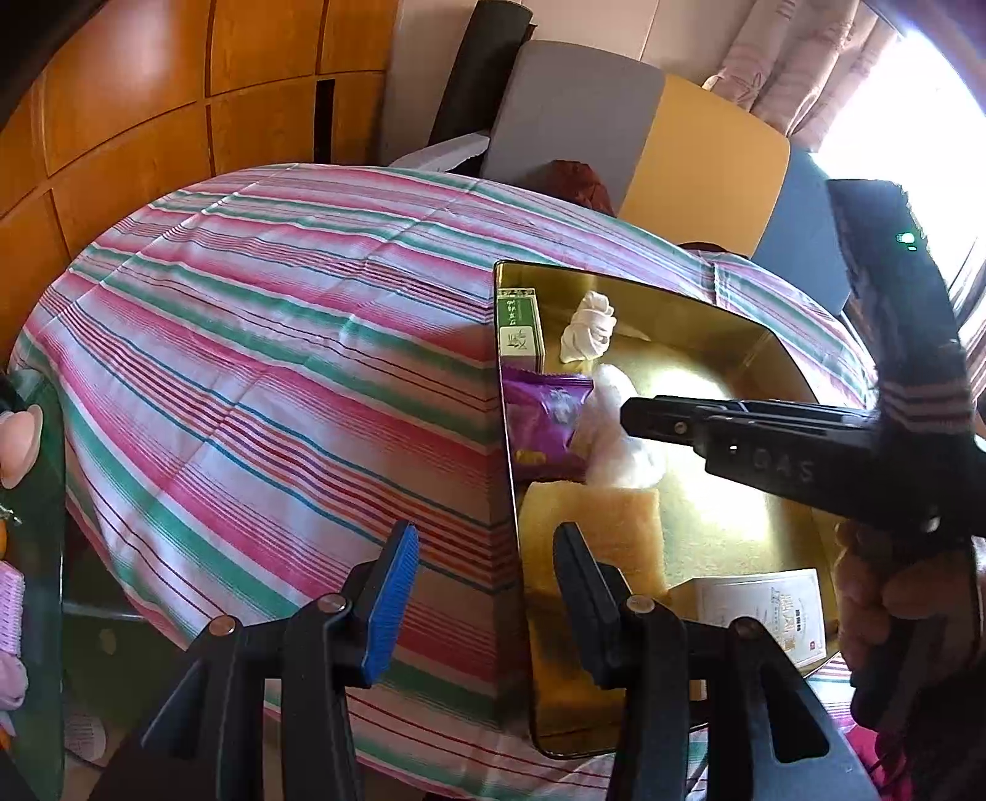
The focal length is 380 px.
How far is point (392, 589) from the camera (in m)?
0.083
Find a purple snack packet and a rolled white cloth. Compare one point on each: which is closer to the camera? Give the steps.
Purple snack packet: pixel (545, 422), depth ≈ 18.5 cm
Rolled white cloth: pixel (588, 335), depth ≈ 23.2 cm
Depths: 18.5 < 23.2
Closer to the camera: purple snack packet
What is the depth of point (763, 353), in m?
0.288
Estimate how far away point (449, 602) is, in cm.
15.9
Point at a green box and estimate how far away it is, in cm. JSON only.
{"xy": [520, 323], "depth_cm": 22.6}
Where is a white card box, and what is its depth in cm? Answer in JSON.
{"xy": [768, 610], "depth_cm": 11.8}
